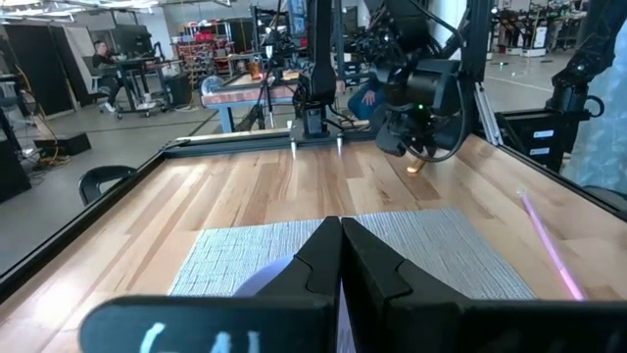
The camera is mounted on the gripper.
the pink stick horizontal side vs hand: right
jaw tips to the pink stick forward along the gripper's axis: 14 cm
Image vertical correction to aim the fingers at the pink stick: down
